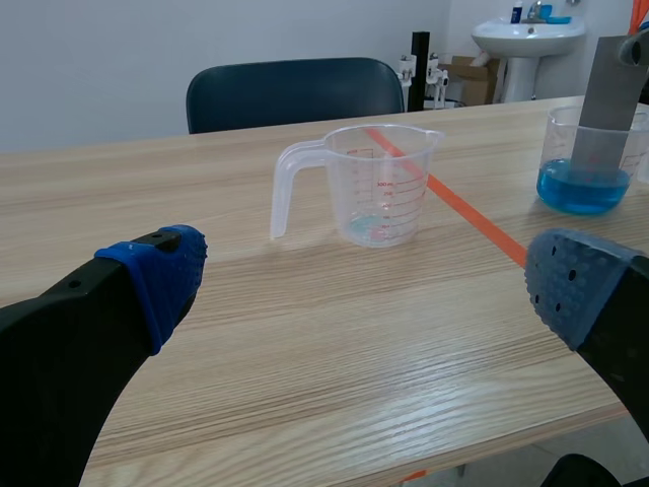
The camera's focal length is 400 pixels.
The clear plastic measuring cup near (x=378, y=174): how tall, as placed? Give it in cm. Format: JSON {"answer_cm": 8.7}
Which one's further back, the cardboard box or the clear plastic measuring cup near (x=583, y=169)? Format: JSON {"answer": "cardboard box"}
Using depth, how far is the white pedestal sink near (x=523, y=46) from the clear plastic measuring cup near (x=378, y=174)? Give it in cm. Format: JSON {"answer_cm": 235.0}
